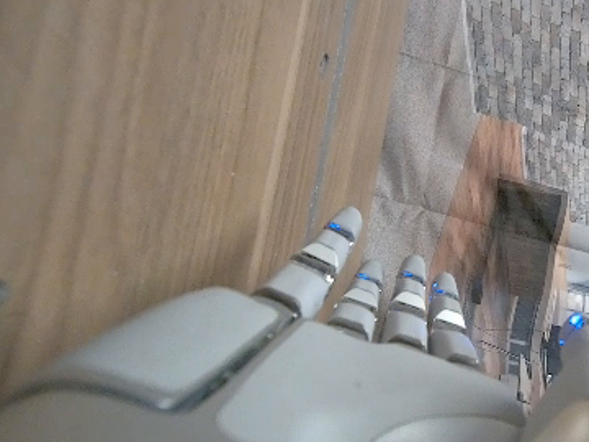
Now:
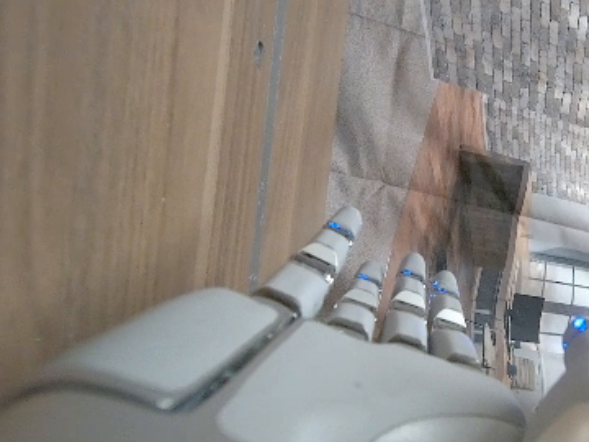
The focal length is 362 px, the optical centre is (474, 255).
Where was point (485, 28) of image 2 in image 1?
[525, 66]
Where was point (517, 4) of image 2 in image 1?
[557, 44]
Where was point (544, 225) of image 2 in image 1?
[582, 255]
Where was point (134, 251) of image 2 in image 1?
[204, 215]
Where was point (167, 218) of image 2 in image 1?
[234, 193]
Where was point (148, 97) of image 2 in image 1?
[231, 74]
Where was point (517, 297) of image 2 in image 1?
[554, 328]
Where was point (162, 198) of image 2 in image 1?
[232, 172]
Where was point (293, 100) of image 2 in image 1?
[348, 117]
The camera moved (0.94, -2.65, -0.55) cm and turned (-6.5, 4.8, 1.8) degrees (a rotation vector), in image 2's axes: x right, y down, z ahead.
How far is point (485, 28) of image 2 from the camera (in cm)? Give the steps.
Same point in image 1: (525, 66)
Lens distortion: small, but non-square pixels can throw off triangulation
Estimated depth ≈ 60.0 cm
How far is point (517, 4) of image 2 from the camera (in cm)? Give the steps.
Same point in image 1: (557, 44)
Lens distortion: small, but non-square pixels can throw off triangulation
Estimated depth ≈ 61.6 cm
